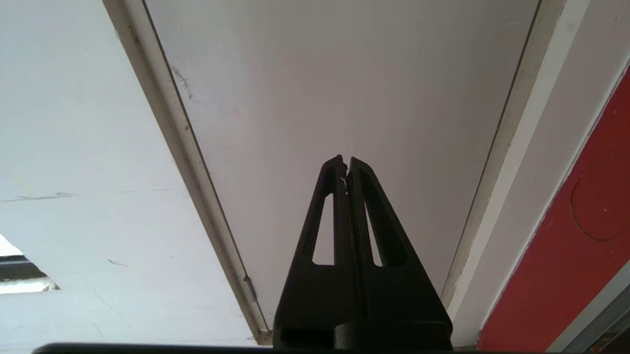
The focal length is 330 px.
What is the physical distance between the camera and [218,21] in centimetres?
46.4

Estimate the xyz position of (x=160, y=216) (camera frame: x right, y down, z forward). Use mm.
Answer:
(-319, 81, 668)

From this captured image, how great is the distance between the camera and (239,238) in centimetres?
75.0

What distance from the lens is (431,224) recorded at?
2.324ft

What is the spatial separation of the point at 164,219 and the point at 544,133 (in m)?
0.722

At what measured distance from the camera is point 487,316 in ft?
2.985

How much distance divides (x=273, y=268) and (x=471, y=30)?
0.655 meters

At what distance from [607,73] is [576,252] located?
30.7 cm

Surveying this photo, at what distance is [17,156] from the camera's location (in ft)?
1.893

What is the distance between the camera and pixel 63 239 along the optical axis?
0.716m

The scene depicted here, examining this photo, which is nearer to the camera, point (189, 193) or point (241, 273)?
point (189, 193)

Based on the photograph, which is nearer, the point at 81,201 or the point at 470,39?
the point at 470,39

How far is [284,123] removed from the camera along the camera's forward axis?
1.845ft

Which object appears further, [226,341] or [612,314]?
[226,341]

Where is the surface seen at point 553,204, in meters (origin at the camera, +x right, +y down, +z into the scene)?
(0.460, 0.053, 0.616)

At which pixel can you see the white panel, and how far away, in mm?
[346, 72], 505 mm

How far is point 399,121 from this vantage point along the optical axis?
0.554 meters

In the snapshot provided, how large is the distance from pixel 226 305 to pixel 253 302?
0.243 ft
